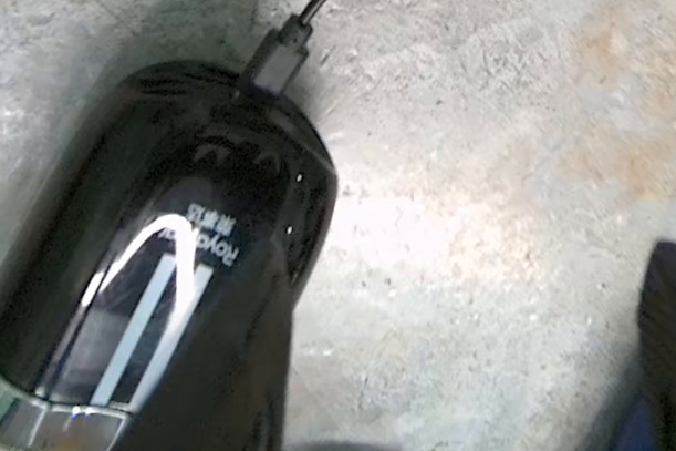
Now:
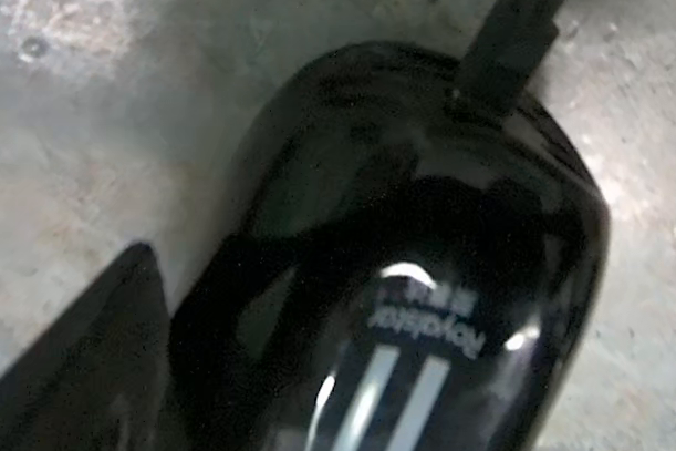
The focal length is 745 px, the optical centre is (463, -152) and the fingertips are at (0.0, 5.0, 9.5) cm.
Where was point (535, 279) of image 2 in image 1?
[277, 211]
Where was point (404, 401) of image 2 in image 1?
[177, 298]
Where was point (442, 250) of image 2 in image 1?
[211, 191]
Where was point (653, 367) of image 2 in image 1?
[408, 307]
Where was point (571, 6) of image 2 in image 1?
[321, 37]
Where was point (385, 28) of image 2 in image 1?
[184, 58]
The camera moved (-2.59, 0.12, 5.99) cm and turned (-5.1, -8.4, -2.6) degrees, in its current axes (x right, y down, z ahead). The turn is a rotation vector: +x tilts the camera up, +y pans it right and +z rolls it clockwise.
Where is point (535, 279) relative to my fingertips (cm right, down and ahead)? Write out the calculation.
In image 1: (277, 211)
Lens distortion: small
With the camera's turn undone = (277, 211) rotated by (5.1, 8.4, 2.6) degrees = (381, 118)
Parallax in y = 118 − 279 = -161 px
Pixels from centre = 118 − (-152) = 270 px
Depth = (focal length × move down − pixels from centre × move ahead) ÷ parallax = (745 × 0.12 − 270 × 5.99) ÷ (-161) = (89.4 − 1617.3) ÷ (-161) = -1527.9 ÷ (-161) = 9.5 cm
Right of the camera ≈ 0.9 cm
Down from the camera ≈ 5.1 cm
Offset = (right, down, depth) − fingertips = (0.9, 5.1, 9.5) − (0.0, 5.0, 9.5) = (0.9, 0.1, 0.0) cm
If I closed now, would that point be between the fingertips? yes
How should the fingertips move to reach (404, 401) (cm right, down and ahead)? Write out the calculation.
In image 1: (177, 298)
Lens distortion: small
With the camera's turn undone = (177, 298) rotated by (5.1, 8.4, 2.6) degrees = (290, 185)
Parallax in y = 185 − 401 = -216 px
Pixels from centre = 185 − (-152) = 337 px
Depth = (focal length × move down − pixels from centre × move ahead) ÷ parallax = (745 × 0.12 − 337 × 5.99) ÷ (-216) = (89.4 − 2018.63) ÷ (-216) = -1929.23 ÷ (-216) = 8.9 cm
Right of the camera ≈ -0.7 cm
Down from the camera ≈ 6.2 cm
Offset = (right, down, depth) − fingertips = (-0.7, 6.2, 8.9) − (0.0, 5.0, 9.5) = (-0.7, 1.2, -0.6) cm
If I closed now, would that point be between the fingertips? yes
